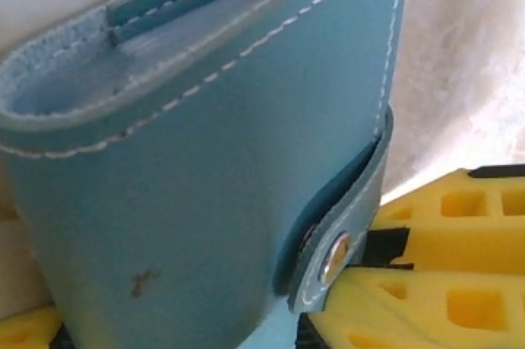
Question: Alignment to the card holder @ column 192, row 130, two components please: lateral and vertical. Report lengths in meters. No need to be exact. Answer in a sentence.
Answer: In the plane at right angles to the fingers, the tool must move to align with the card holder by 0.00 m to the left and 0.04 m up.

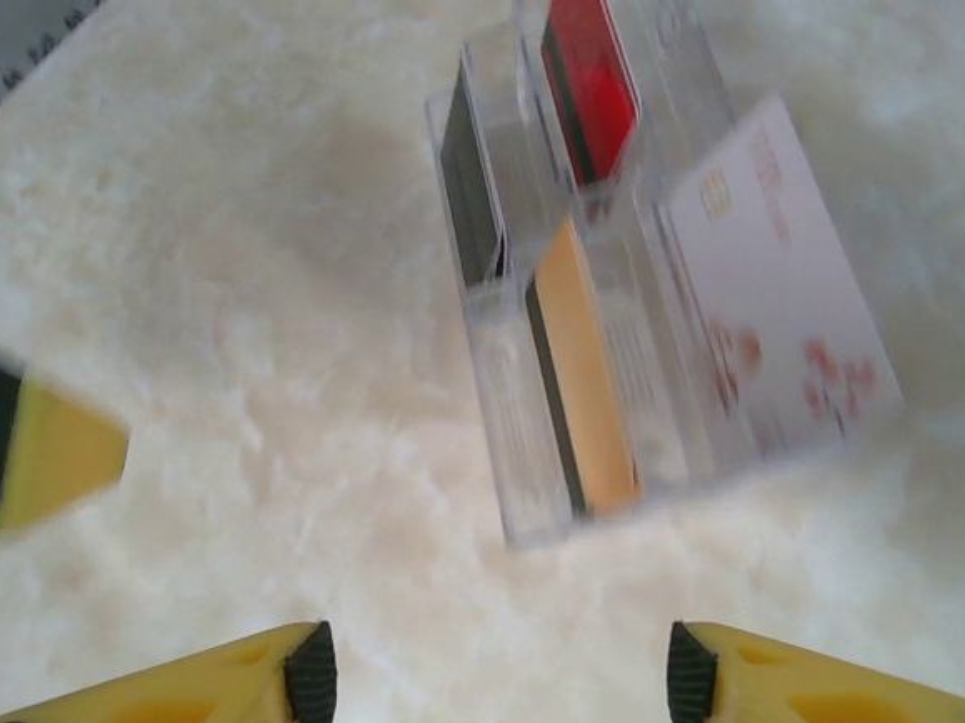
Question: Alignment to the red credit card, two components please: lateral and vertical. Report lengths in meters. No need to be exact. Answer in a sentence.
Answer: In the plane at right angles to the fingers, the tool must move to align with the red credit card by 0.03 m to the right and 0.07 m up.

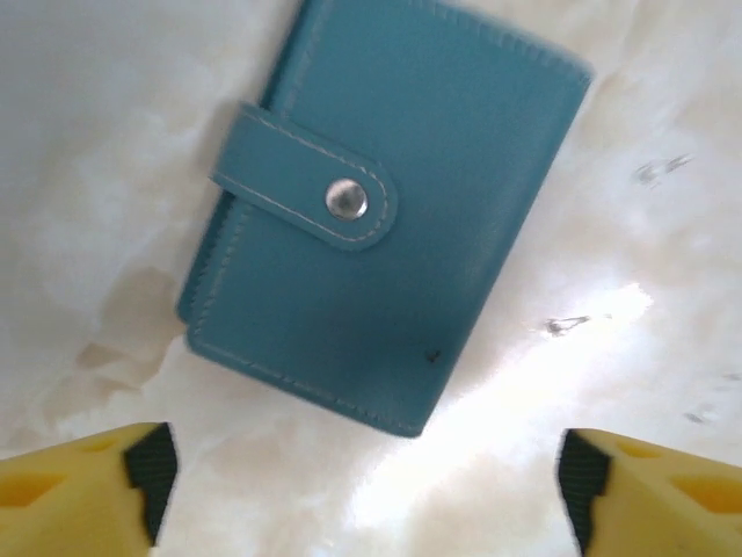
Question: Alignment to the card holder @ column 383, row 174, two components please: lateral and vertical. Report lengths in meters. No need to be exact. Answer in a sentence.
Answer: In the plane at right angles to the fingers, the tool must move to align with the card holder by 0.00 m to the right and 0.05 m up.

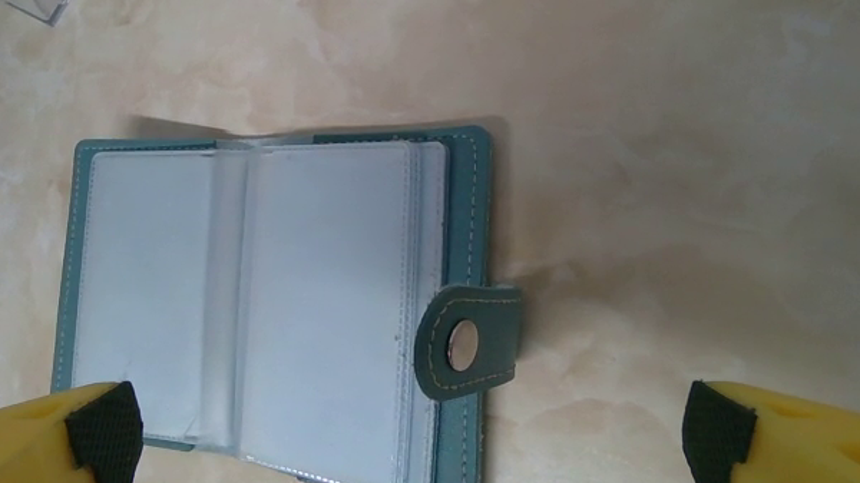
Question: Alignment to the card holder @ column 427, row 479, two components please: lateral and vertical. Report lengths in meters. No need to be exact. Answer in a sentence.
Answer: In the plane at right angles to the fingers, the tool must move to align with the card holder @ column 427, row 479 by 0.00 m to the right and 0.06 m down.

